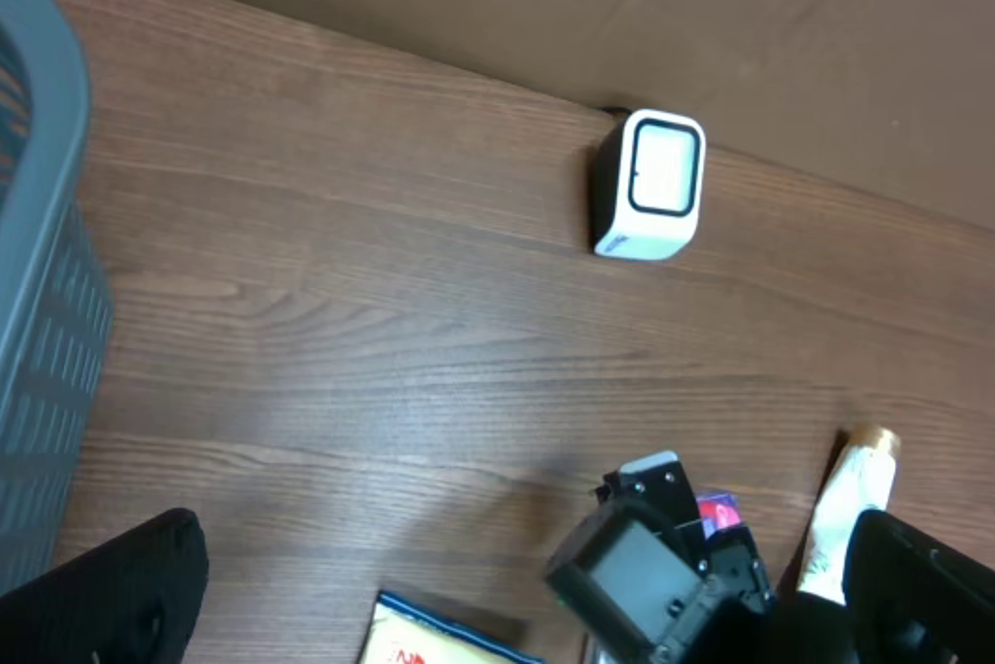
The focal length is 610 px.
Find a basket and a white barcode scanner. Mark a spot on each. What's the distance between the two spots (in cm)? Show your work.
Basket: pixel (8, 279), depth ~ 20.1 cm
White barcode scanner: pixel (647, 168), depth ~ 55.5 cm
Difference across the image ~ 31.7 cm
Depth difference = 55.5 - 20.1 = 35.4 cm
Total distance = sqrt(difference across the image**2 + depth difference**2) = sqrt(31.7**2 + 35.4**2) = 47.5 cm
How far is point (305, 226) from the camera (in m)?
0.507
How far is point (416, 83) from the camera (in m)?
0.572
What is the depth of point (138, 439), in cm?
43.3
